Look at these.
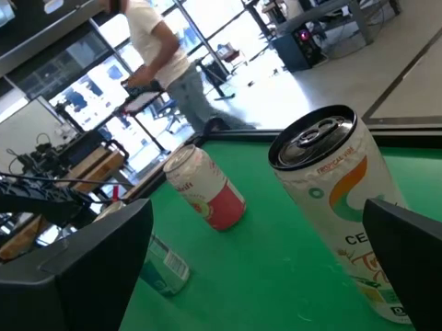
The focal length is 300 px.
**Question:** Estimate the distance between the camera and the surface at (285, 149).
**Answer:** 18cm.

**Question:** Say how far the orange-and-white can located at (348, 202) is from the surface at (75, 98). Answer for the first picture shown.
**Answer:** 419cm.

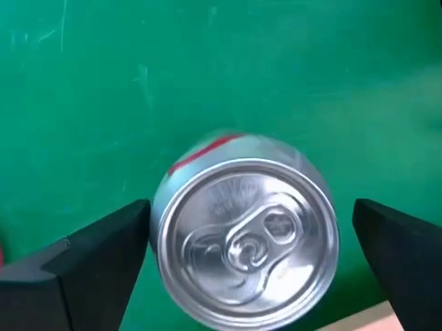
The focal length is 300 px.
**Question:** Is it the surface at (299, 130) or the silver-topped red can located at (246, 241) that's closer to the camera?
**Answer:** The silver-topped red can located at (246, 241).

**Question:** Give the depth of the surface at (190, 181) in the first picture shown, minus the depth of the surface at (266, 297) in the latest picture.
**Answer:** 31cm.

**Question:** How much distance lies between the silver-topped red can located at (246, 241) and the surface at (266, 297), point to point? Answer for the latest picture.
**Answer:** 2cm.

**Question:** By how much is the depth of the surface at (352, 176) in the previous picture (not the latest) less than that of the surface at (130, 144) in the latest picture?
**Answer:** 6cm.

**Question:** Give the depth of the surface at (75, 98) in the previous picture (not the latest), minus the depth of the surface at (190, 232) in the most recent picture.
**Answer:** 372cm.

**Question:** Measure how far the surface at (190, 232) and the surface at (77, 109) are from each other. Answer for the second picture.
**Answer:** 16cm.

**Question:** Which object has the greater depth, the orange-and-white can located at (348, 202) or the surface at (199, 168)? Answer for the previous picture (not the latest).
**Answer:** The surface at (199, 168).

